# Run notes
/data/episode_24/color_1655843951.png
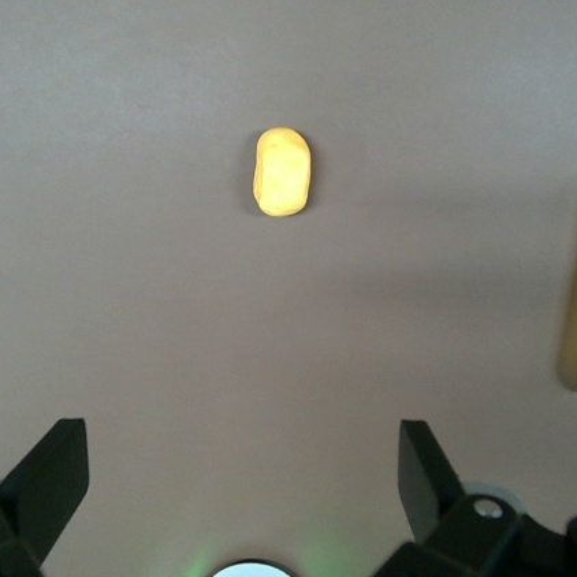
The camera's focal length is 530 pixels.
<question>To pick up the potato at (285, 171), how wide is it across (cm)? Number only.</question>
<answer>5.9</answer>
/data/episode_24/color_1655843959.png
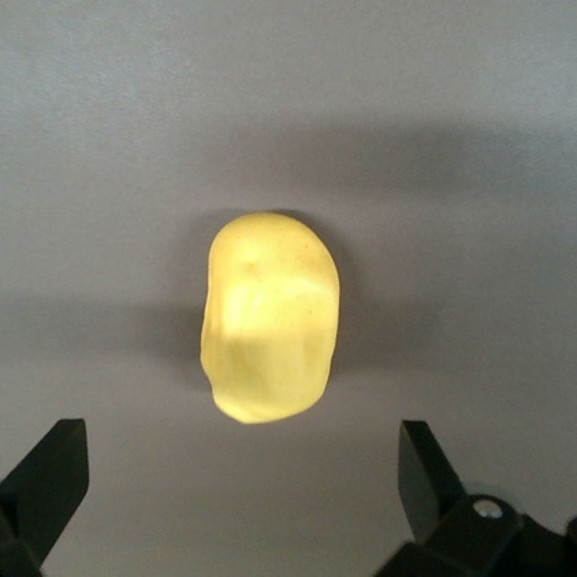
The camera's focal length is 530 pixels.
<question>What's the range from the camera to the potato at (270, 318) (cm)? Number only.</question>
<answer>20.7</answer>
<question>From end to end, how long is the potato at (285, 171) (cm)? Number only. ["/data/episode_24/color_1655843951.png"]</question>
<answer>9.4</answer>
